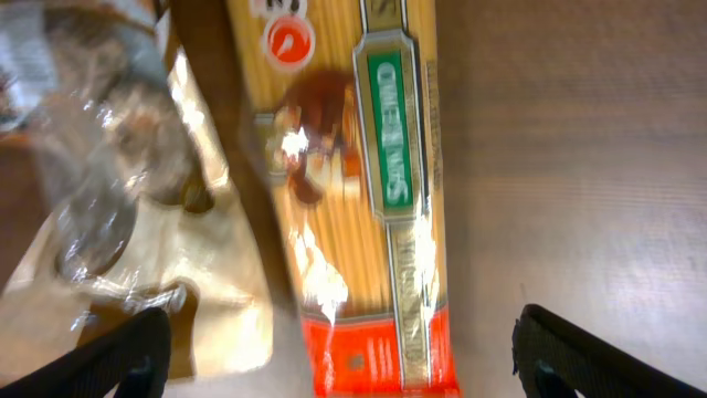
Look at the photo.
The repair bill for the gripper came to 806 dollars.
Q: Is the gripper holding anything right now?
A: No, its jaws are open and nothing is held between them.
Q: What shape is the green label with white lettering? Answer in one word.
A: Rectangular
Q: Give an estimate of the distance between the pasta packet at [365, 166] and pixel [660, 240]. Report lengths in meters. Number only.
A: 0.159
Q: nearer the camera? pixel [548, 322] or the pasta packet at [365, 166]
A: pixel [548, 322]
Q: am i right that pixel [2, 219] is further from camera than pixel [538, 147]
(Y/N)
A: Y
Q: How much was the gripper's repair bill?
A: The repair bill was 806 dollars.
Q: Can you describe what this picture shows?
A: Two shiny packets, one a long yellow and red San Remo pack and the other a crinkled bag with a brownish picture, lie on a brown wooden-looking surface between the dark tips of an open gripper.
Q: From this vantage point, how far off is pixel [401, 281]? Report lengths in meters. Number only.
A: 0.175
